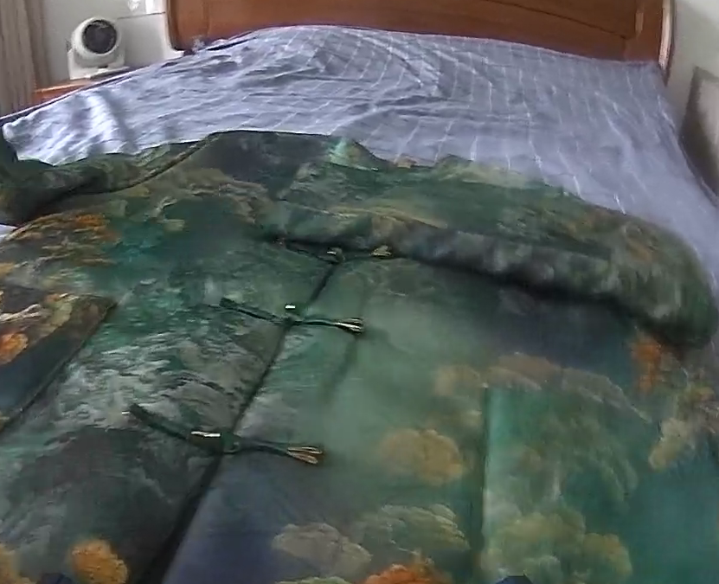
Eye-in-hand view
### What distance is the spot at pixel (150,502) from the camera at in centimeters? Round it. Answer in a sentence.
The spot at pixel (150,502) lies at roughly 17 centimeters from the camera.

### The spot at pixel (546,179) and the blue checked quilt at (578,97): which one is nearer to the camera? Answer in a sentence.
From the camera's viewpoint, the closer of the spot at pixel (546,179) and the blue checked quilt at (578,97) is the spot at pixel (546,179).

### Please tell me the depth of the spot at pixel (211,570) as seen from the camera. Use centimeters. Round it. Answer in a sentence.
The spot at pixel (211,570) sits 15 centimeters from the camera.

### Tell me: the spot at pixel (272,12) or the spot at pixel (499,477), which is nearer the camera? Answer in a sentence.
Of the spot at pixel (272,12) and the spot at pixel (499,477), the one in front from the camera's view is the spot at pixel (499,477).

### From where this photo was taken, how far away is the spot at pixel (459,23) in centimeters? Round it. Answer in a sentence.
From the lens, the spot at pixel (459,23) is about 165 centimeters away.

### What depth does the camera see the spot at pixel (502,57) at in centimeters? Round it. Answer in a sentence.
The distance between the lens and the spot at pixel (502,57) is 154 centimeters.

